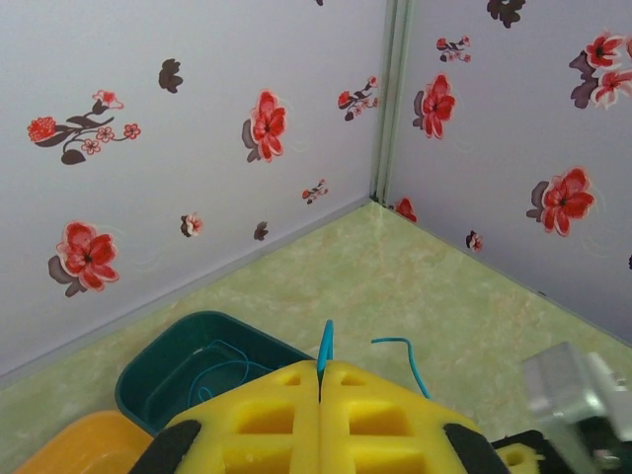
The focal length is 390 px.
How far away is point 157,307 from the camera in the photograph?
2.042 feet

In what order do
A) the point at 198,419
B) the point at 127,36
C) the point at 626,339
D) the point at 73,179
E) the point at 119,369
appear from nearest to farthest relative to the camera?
the point at 198,419, the point at 127,36, the point at 73,179, the point at 119,369, the point at 626,339

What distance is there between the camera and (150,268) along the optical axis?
61.7 centimetres

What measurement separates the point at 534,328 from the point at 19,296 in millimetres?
729

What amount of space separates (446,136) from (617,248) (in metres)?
0.330

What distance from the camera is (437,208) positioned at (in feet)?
2.674

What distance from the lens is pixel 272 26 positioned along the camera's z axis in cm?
56.4

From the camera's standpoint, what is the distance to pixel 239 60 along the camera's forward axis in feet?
1.824

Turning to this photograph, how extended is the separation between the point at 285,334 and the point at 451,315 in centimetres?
25.9

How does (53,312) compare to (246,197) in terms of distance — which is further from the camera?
(246,197)

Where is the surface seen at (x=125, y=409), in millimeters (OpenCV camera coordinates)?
(-203, 184, 411)

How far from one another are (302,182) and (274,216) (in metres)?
0.087

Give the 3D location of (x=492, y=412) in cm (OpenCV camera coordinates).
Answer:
(22.0, 21.9, 48.1)

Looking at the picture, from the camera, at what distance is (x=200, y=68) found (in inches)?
20.70

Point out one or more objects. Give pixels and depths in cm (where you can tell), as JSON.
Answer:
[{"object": "teal tub", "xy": [148, 385], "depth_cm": 47.8}, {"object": "blue cable", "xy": [326, 348]}]

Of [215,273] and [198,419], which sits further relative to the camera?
[215,273]

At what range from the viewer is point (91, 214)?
51.9 centimetres

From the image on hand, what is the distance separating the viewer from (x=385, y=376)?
520mm
